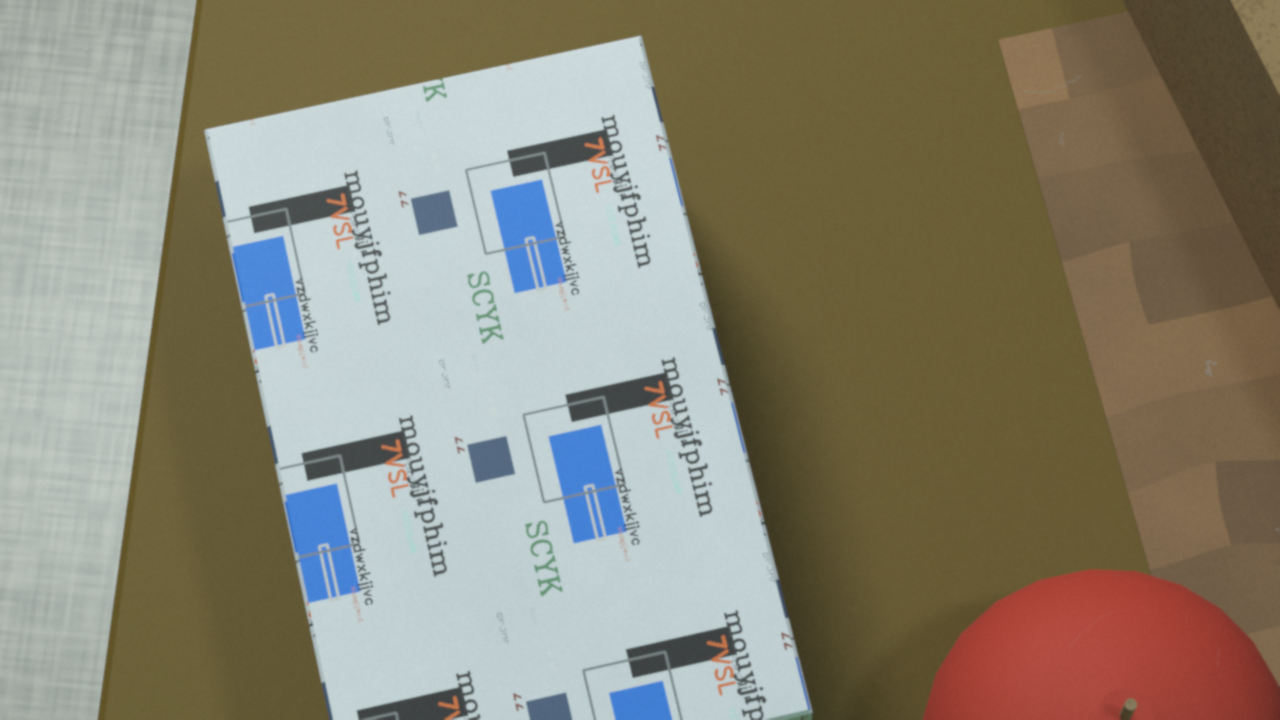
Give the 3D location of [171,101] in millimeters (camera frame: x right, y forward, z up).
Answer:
(-237, 1962, 131)

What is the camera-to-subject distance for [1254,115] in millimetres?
881

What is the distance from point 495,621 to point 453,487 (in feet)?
0.103

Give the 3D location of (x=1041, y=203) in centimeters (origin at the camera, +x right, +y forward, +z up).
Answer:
(9.6, 93.0, 3.8)

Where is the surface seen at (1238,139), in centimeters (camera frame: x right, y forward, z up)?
(13.9, 89.9, 5.1)

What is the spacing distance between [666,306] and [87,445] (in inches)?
42.92

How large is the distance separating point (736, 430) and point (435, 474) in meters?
0.066

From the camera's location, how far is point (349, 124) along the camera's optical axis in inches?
34.05

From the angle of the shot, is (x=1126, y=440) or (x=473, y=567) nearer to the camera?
(x=473, y=567)

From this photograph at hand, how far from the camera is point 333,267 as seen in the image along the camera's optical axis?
0.854 metres

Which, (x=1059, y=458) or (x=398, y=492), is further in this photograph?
(x=1059, y=458)

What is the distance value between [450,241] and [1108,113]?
178 millimetres

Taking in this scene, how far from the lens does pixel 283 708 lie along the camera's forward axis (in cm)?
89.1

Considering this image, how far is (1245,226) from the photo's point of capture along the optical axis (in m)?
0.921

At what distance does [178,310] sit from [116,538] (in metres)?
0.983

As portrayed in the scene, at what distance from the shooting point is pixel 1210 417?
91.2cm

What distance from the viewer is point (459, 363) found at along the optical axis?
847 millimetres

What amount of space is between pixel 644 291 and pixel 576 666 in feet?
0.282

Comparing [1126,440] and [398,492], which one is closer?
[398,492]

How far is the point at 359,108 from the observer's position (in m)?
0.866

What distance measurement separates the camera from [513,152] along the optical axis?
0.863 metres
